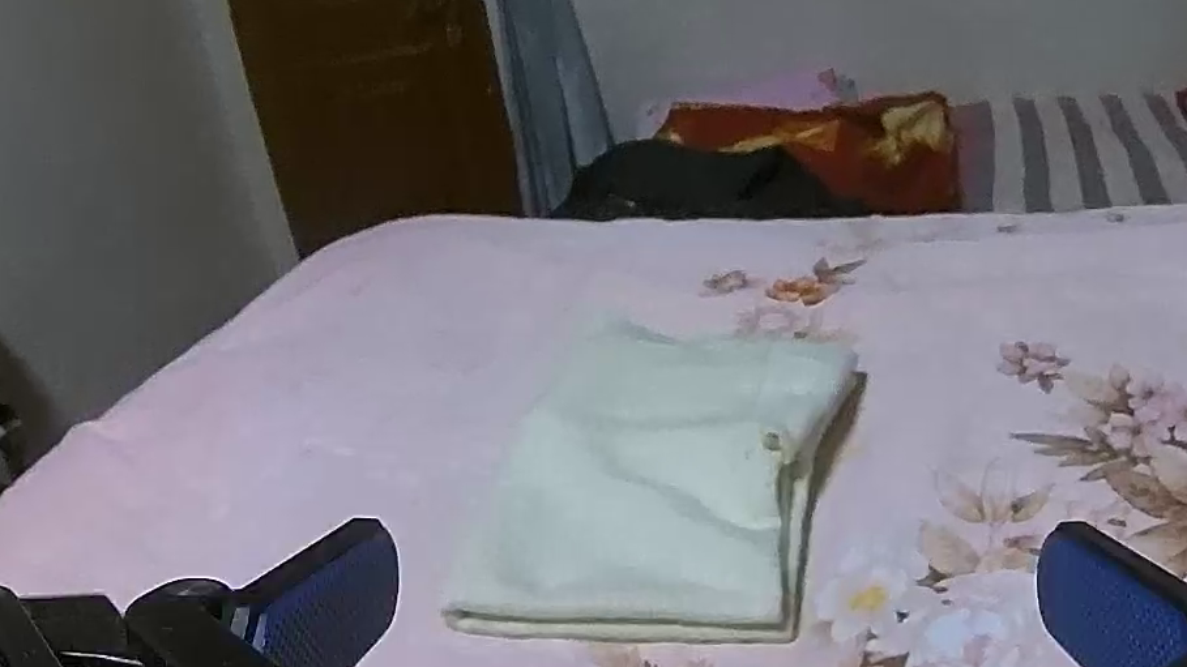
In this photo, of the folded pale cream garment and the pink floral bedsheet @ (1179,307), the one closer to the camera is the folded pale cream garment.
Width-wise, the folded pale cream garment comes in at eighteen centimetres.
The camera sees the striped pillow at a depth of one hundred seventy-one centimetres.
